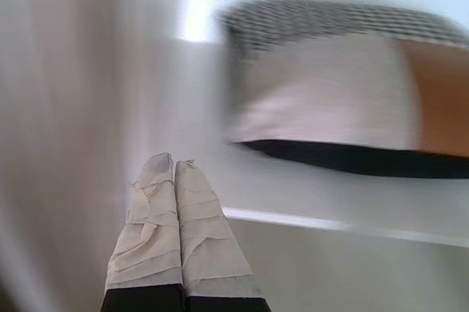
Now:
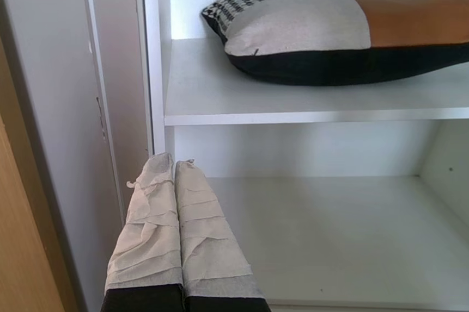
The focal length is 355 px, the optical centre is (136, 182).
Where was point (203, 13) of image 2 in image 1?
[227, 19]
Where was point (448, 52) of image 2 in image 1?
out of view
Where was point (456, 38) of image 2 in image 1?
out of view
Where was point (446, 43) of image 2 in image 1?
out of view
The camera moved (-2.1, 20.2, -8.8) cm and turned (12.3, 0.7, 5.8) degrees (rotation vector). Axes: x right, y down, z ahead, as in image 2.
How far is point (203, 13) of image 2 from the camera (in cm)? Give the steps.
In image 1: (227, 19)
Lens distortion: small
With the camera's turn undone = (227, 19) rotated by (-12.3, -0.7, -5.8) degrees = (204, 97)
Disparity in y = 97 - 13 = 84 px
Pixels from centre = 97 - 182 = -85 px
Depth = (focal length * move down - pixels from centre * move ahead) / disparity = (355 * 20.2 - (-85) * (-8.8)) / 84 = (7171 - 748) / 84 = 6423 / 84 = 76.5 cm
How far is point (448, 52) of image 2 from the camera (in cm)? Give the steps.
In image 1: out of view, so can't triangulate
Estimated depth: about 54.7 cm
